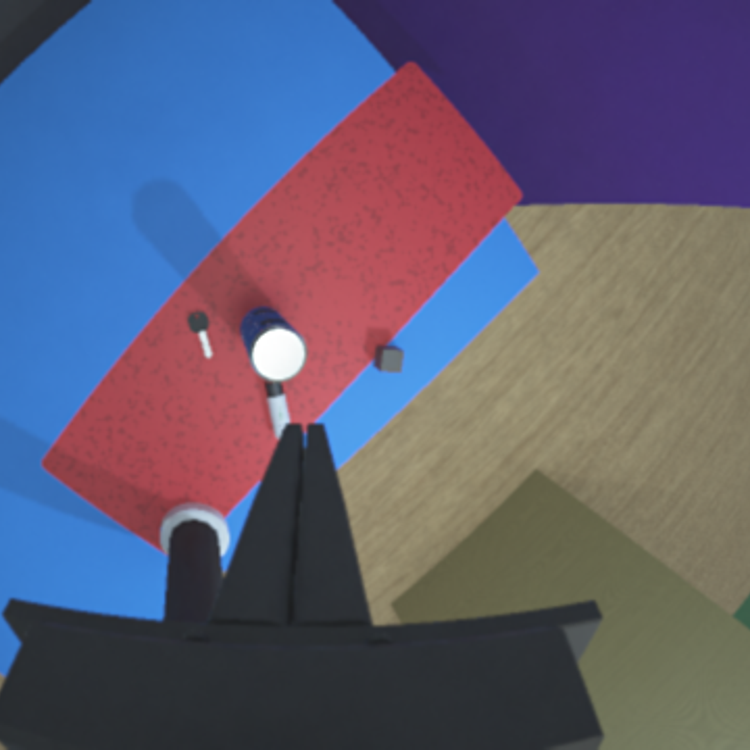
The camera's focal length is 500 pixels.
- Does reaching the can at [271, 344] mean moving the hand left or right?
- I'd say left.
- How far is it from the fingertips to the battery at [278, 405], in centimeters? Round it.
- Something like 42 cm.
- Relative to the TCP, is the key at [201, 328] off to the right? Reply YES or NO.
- NO
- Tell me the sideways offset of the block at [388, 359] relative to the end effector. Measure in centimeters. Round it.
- Maybe 8 cm right.
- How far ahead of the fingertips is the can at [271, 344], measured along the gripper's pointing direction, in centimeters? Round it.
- Approx. 27 cm.
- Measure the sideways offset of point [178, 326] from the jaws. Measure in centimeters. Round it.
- 16 cm left to line up with point [178, 326].
